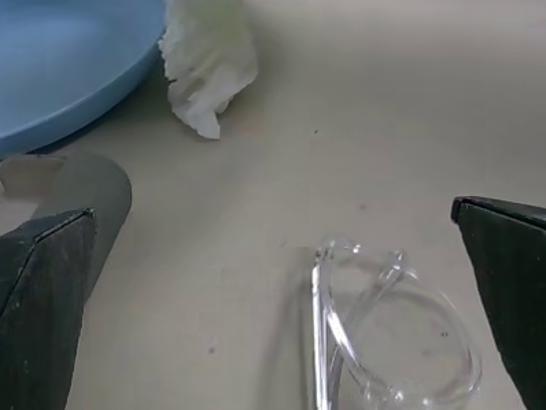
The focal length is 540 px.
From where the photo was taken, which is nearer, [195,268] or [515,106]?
[195,268]

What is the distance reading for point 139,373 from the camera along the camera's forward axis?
0.169m

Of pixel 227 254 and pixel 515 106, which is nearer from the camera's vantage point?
pixel 227 254

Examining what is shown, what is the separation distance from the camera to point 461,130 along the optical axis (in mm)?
233

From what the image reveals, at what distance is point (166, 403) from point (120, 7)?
0.264 m

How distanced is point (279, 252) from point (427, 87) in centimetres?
11.6

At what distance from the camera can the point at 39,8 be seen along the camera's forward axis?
0.356m

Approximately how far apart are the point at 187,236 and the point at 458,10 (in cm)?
20.3

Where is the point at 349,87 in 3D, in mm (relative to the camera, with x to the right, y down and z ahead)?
(36, -57, 261)

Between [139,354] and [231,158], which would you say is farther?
[231,158]

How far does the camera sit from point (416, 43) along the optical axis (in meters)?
0.281

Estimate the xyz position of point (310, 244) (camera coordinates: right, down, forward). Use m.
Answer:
(0.013, 0.014, 0.199)

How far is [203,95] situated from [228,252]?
3.72 inches

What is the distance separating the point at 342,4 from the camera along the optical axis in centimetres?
31.5

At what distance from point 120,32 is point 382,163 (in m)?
0.186

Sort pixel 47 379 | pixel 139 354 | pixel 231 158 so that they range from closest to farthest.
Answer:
1. pixel 47 379
2. pixel 139 354
3. pixel 231 158

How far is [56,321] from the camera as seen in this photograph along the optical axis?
79 millimetres

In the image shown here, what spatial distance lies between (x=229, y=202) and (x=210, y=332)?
0.058m

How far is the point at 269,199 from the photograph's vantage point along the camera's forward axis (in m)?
0.217

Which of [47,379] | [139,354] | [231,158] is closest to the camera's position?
[47,379]

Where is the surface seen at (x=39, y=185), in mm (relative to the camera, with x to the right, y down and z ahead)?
(-99, -8, 221)

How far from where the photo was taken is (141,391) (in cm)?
16.5

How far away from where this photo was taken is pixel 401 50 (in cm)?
27.9
